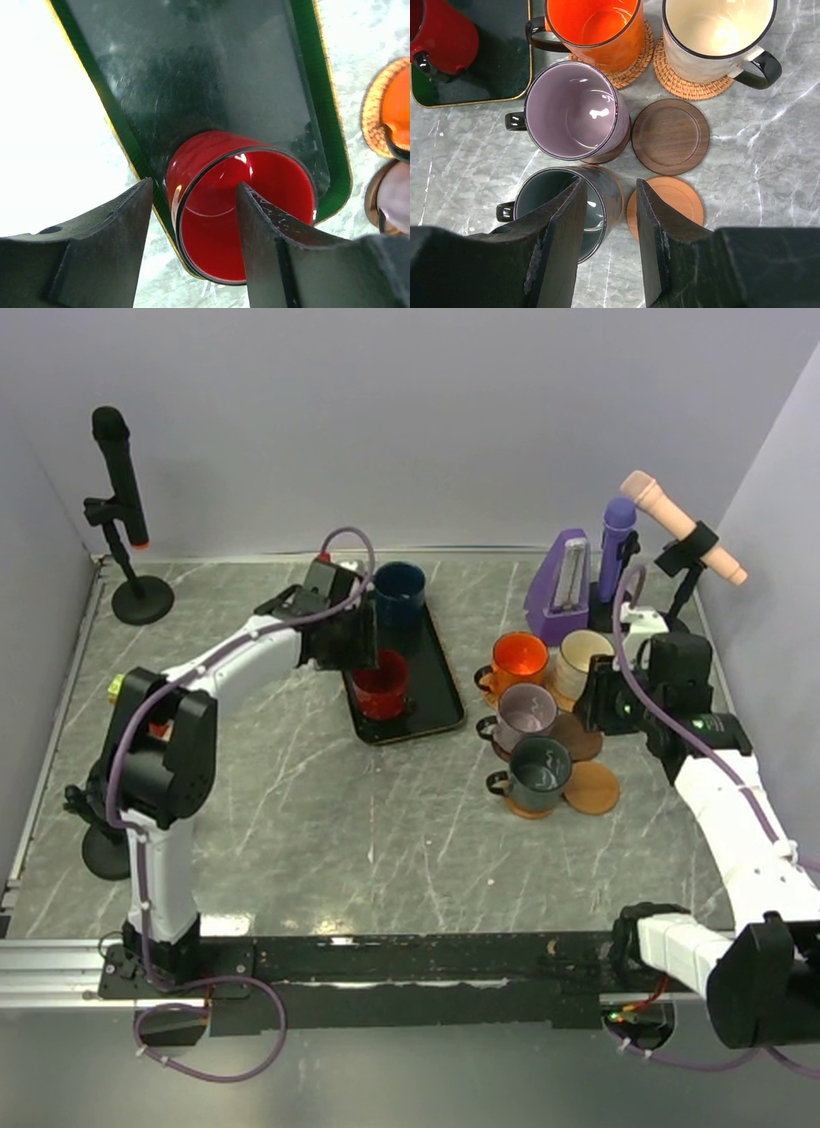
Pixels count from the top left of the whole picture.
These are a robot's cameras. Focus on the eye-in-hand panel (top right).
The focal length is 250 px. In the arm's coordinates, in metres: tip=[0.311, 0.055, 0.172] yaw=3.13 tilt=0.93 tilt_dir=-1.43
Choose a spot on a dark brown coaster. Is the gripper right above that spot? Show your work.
Dark brown coaster: at (671, 136)
Where the gripper would land: (643, 172)
Gap right in the image ~ 0.034 m
Gap up in the image ~ 0.042 m
Image right, in the arm's axes = (cos(yaw), sin(yaw)) = (cos(3.13), sin(3.13)) = (-1.000, 0.012)
Image up, in the arm's axes = (-sin(yaw), cos(yaw)) = (-0.012, -1.000)
Move = gap right * image right + gap up * image up = 0.034 * (-1.000, 0.012) + 0.042 * (-0.012, -1.000) = (-0.035, -0.042) m
New position = tip + move = (0.311, 0.055) + (-0.035, -0.042) = (0.276, 0.013) m
Distance to move = sqrt((-0.035)**2 + (-0.042)**2) = 0.055 m
Lined up (within 0.02 m)? 0.055 >= 0.02, so no
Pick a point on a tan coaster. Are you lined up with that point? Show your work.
Tan coaster: at (676, 198)
Where the gripper would land: (643, 172)
Gap right in the image ~ 0.038 m
Gap up in the image ~ -0.030 m
Image right, in the arm's axes = (cos(yaw), sin(yaw)) = (cos(3.13), sin(3.13)) = (-1.000, 0.012)
Image up, in the arm's axes = (-sin(yaw), cos(yaw)) = (-0.012, -1.000)
Move = gap right * image right + gap up * image up = 0.038 * (-1.000, 0.012) + (-0.030) * (-0.012, -1.000) = (-0.038, 0.030) m
New position = tip + move = (0.311, 0.055) + (-0.038, 0.030) = (0.273, 0.085) m
Distance to move = sqrt((-0.038)**2 + 0.030**2) = 0.048 m
Lined up (within 0.02 m)? 0.048 >= 0.02, so no
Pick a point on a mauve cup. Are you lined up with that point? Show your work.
Mauve cup: at (573, 109)
Where the gripper would land: (643, 172)
Gap right in the image ~ -0.082 m
Gap up in the image ~ 0.076 m
Image right, in the arm's axes = (cos(yaw), sin(yaw)) = (cos(3.13), sin(3.13)) = (-1.000, 0.012)
Image up, in the arm's axes = (-sin(yaw), cos(yaw)) = (-0.012, -1.000)
Move = gap right * image right + gap up * image up = -0.082 * (-1.000, 0.012) + 0.076 * (-0.012, -1.000) = (0.081, -0.077) m
New position = tip + move = (0.311, 0.055) + (0.081, -0.077) = (0.392, -0.022) m
Distance to move = sqrt(0.081**2 + (-0.077)**2) = 0.112 m
Lined up (within 0.02 m)? 0.112 >= 0.02, so no
